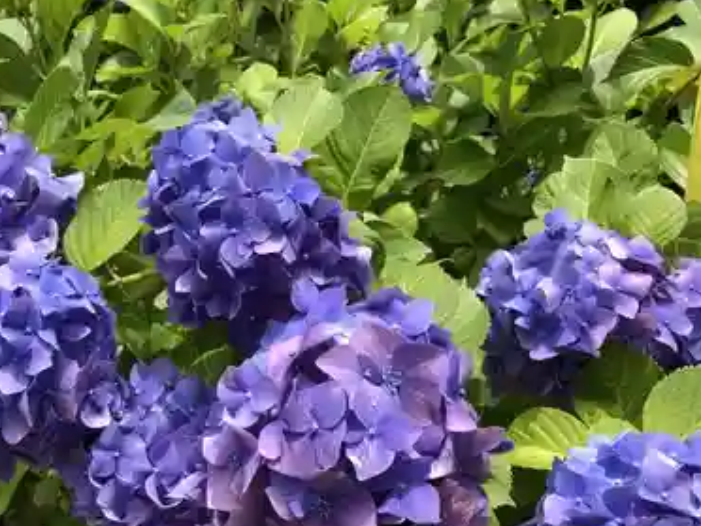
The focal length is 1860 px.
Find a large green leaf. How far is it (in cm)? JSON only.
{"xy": [104, 223], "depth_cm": 128.3}
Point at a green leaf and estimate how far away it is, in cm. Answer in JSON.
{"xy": [368, 142], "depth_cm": 135.0}
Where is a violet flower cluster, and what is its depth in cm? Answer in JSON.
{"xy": [347, 462], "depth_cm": 101.6}
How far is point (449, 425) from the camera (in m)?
1.041
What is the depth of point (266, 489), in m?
1.022
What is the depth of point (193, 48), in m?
1.644
